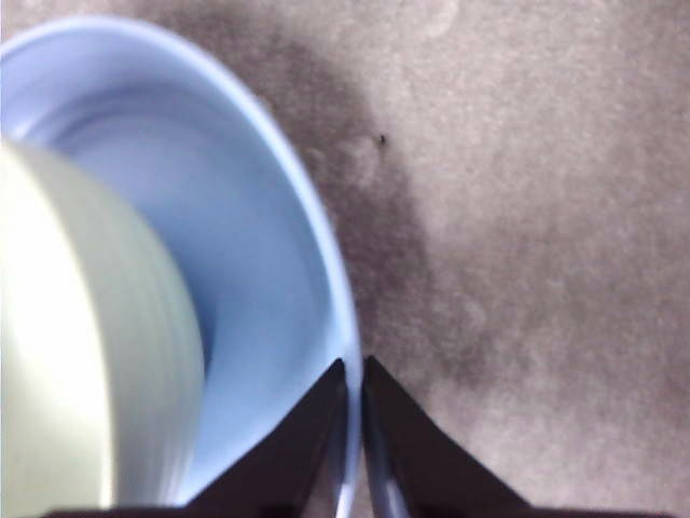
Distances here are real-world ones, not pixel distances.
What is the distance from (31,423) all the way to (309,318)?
9.6cm

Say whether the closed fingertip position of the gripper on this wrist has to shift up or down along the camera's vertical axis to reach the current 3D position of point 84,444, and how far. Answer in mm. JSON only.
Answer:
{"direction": "down", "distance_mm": 26}

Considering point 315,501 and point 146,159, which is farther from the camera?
point 146,159

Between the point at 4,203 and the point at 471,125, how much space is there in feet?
0.401

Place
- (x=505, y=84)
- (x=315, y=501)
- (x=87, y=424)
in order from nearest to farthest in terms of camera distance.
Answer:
(x=315, y=501) < (x=505, y=84) < (x=87, y=424)

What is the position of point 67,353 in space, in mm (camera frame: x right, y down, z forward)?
(-86, 29, 148)

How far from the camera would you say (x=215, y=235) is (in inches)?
5.94

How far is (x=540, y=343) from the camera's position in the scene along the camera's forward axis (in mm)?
117

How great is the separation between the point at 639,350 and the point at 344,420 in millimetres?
67

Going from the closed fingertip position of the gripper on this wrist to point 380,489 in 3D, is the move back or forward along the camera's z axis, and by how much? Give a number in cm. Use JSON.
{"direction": "back", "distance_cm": 2.4}

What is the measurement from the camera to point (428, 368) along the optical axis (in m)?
0.128

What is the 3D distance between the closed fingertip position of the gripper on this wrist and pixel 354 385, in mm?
14

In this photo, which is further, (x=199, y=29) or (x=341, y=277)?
(x=199, y=29)

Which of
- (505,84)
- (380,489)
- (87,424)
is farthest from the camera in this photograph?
(87,424)

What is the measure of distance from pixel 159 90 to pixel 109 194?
0.127 ft

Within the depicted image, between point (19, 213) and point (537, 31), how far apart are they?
0.139 m

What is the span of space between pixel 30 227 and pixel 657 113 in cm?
15.8

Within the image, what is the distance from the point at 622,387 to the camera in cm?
11.0

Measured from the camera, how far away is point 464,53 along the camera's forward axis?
12.4 cm

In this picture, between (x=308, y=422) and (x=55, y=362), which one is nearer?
(x=308, y=422)

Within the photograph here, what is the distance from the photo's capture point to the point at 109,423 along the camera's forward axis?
0.314 ft

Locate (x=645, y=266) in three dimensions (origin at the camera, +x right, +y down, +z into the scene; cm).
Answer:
(6.4, 0.2, 10.8)

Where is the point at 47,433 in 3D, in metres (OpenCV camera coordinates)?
(-0.094, 0.054, 0.149)

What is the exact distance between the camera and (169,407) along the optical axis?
11.2cm

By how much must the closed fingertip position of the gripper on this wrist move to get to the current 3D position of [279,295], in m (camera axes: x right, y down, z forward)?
(-0.022, -0.019, 0.018)

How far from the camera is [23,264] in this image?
14.6 centimetres

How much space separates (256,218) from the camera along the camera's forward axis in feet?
0.470
